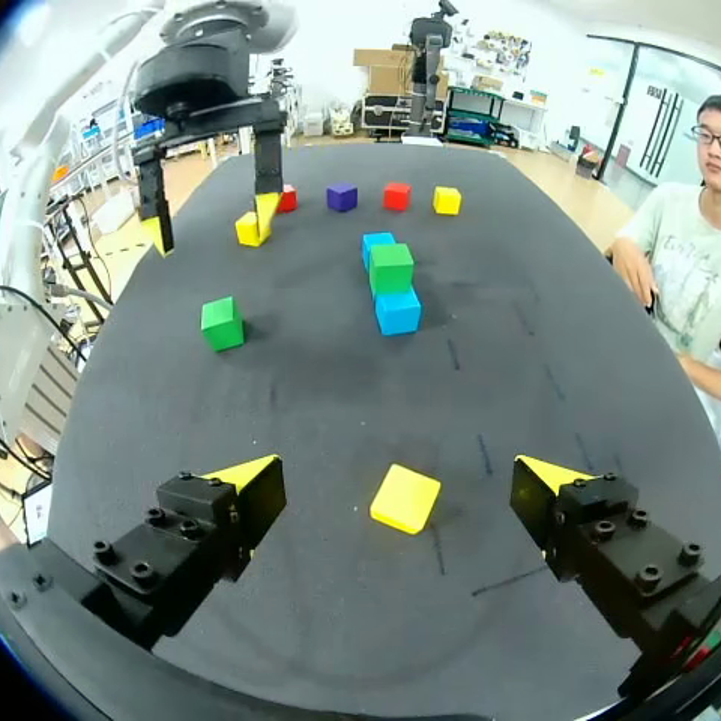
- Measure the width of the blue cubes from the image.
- 3.4 centimeters
